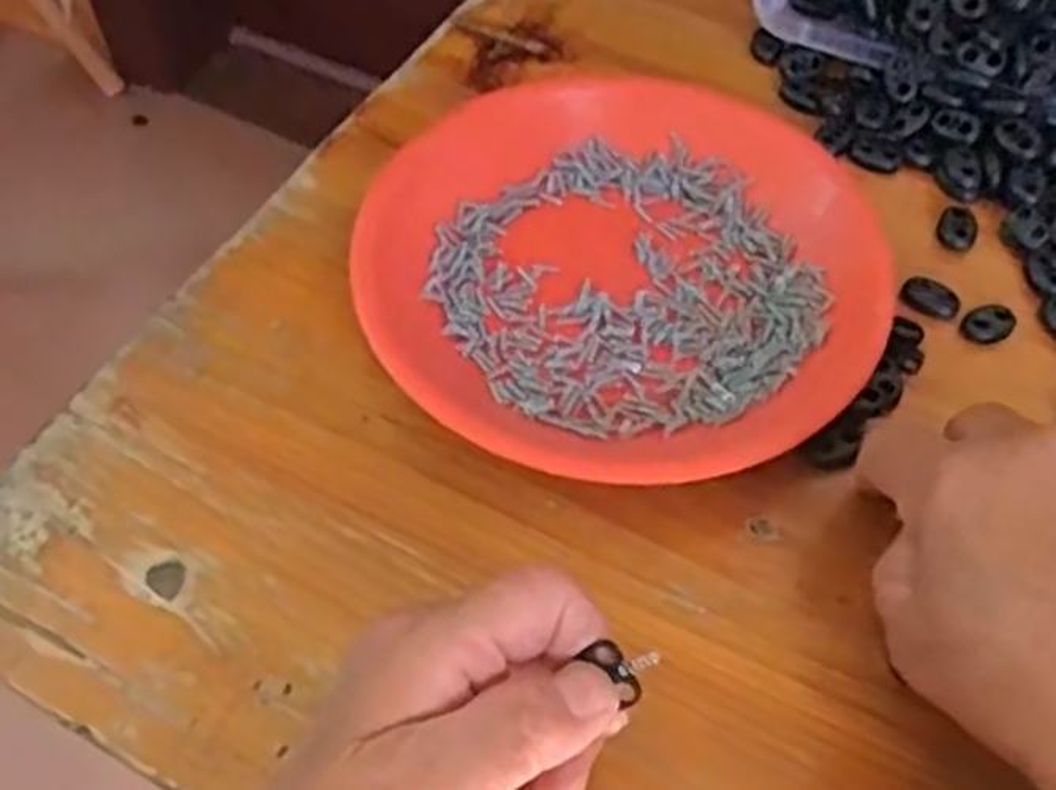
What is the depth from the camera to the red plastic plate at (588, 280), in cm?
39.5
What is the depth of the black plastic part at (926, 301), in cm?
40.0
